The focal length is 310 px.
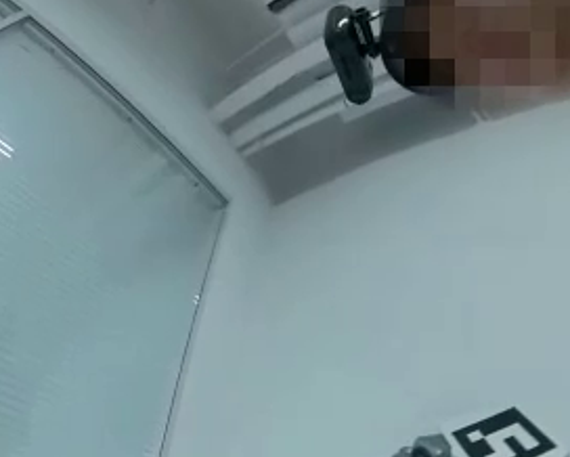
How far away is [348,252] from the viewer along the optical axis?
1.263m

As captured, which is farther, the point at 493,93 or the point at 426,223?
the point at 493,93

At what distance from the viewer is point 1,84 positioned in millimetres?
749

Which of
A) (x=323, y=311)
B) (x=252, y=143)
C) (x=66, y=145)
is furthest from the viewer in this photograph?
(x=252, y=143)

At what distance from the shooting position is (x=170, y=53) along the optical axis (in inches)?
59.54

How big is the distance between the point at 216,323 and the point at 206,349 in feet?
0.380

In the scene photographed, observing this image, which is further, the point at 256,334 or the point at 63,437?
the point at 256,334

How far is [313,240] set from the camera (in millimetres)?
1423

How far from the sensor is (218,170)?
148.6cm

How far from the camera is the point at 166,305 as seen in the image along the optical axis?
96.3 centimetres

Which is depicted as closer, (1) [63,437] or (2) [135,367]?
(1) [63,437]

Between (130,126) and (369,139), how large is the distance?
45.71 inches

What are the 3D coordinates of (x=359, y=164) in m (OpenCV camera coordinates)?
(0.364, -0.322, 1.628)

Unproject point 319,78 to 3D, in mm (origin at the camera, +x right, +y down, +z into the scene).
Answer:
(163, -694, 1503)

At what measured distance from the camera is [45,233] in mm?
715

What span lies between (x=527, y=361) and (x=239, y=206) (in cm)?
125.8

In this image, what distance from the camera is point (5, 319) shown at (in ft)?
1.773

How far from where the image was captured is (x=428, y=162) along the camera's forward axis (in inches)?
54.34

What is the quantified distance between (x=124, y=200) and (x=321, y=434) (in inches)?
38.47

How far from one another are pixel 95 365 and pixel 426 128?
168.3cm

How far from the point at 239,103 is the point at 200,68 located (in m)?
0.379

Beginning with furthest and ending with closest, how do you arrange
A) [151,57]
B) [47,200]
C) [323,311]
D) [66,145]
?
[151,57] → [323,311] → [66,145] → [47,200]

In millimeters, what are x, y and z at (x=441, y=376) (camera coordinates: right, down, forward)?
(439, 372, 760)
